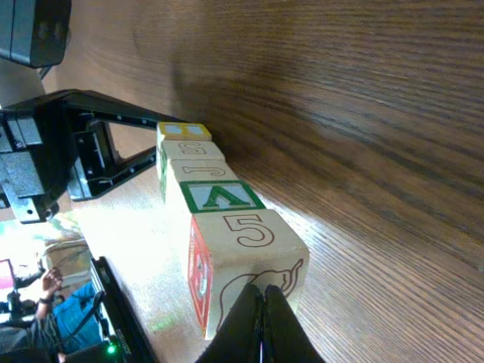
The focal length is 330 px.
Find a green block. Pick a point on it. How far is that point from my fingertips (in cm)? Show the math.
Where the fingertips would meet: at (258, 300), depth ≈ 9.5 cm
Green block: at (212, 196), depth ≈ 12.5 cm
Ahead = object depth − fingertip depth = 12.5 − 9.5 = 3.0 cm
Right of the fingertips ≈ -1.8 cm
Down from the fingertips ≈ -2.9 cm
Straight-line distance = √(ahead² + right² + down²) = √(3.0² + (-1.8)² + (-2.9)²) = 4.5 cm
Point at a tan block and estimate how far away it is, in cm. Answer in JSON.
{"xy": [247, 250], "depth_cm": 9.4}
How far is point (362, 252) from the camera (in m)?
0.131
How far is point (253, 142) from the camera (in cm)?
18.0
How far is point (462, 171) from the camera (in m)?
0.098
